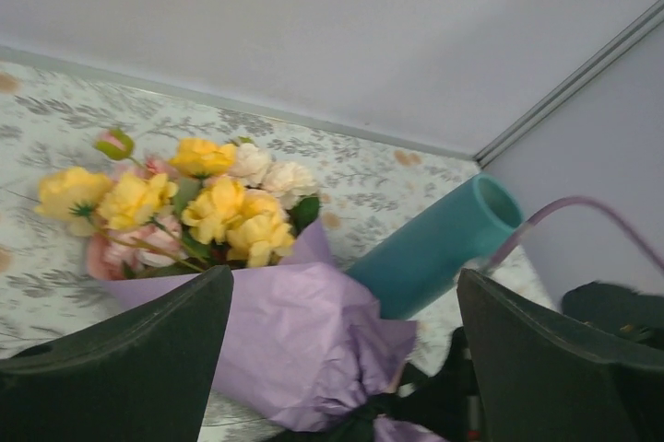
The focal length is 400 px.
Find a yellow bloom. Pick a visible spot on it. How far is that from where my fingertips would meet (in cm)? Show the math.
Where the fingertips would meet: pixel (346, 275), depth ~ 14.9 cm
Yellow bloom: pixel (72, 189), depth ~ 32.1 cm
Ahead = object depth - fingertip depth = 32.1 - 14.9 = 17.2 cm
Right of the fingertips ~ -22.7 cm
Down from the fingertips ~ -4.8 cm
Straight-line distance = sqrt(ahead**2 + right**2 + down**2) = sqrt(17.2**2 + (-22.7)**2 + (-4.8)**2) = 28.9 cm
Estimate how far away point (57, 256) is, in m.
0.343
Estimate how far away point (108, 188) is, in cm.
34.4
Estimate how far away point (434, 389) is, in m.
0.361
